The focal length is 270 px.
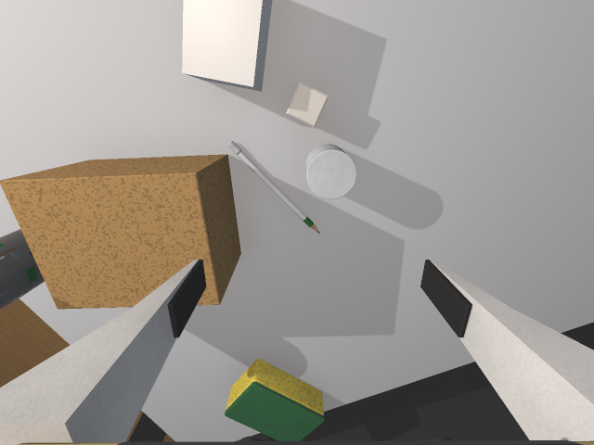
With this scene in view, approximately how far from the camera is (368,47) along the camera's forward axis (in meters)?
0.234

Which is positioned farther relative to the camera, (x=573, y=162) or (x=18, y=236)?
(x=573, y=162)

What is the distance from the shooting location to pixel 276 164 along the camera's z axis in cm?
27.2

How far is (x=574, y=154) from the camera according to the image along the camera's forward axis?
0.266 metres

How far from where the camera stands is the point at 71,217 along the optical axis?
0.651 feet

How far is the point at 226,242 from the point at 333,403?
314 mm

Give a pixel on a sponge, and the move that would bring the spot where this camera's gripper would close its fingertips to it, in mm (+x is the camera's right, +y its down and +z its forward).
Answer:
[275, 403], offset (-36, 204, 212)

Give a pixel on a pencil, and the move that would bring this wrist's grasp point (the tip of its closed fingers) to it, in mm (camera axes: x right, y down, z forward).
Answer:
(271, 184), offset (-34, -62, 142)

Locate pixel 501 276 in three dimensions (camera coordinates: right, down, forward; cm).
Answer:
(23.9, 6.3, 31.8)

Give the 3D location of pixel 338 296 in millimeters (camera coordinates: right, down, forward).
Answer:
(50, 89, 331)

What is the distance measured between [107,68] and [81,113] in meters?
0.051

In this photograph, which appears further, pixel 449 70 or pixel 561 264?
pixel 561 264

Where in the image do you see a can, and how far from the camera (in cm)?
(17,269), 22.9 cm

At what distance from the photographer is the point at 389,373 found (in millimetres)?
379

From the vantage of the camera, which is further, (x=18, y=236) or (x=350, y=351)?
(x=350, y=351)

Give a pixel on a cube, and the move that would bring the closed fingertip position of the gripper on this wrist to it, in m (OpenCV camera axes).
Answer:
[307, 104], offset (0.001, -0.123, 0.095)

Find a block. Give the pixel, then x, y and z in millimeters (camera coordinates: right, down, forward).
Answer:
(225, 41), at (-50, -128, 193)

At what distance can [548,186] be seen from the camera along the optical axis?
0.912 feet

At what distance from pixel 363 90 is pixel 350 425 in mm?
610

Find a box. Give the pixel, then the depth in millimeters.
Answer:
(127, 226), 201 millimeters

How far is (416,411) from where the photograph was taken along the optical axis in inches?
20.26

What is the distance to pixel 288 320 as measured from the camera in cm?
34.6

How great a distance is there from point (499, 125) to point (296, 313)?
0.293 meters
